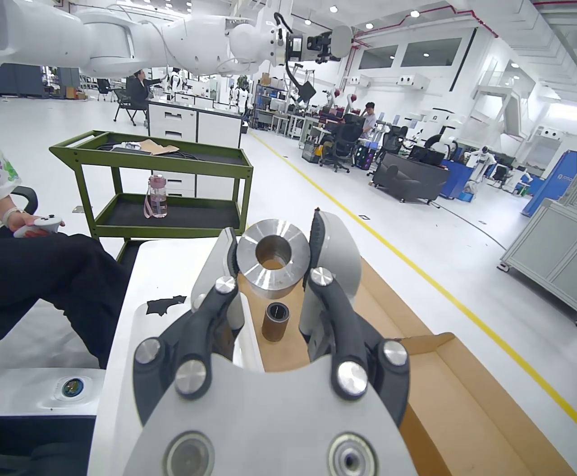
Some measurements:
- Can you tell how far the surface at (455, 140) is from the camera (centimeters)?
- I'd estimate 310.3 cm.
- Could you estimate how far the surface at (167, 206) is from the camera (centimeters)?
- The depth is 119.1 cm.
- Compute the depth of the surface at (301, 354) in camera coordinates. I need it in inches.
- 17.4 in, roughly.
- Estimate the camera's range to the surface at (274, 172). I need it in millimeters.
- Around 3349 mm.
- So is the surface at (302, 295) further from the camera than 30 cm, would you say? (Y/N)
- Y
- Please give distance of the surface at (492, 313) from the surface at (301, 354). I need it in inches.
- Just about 77.0 in.
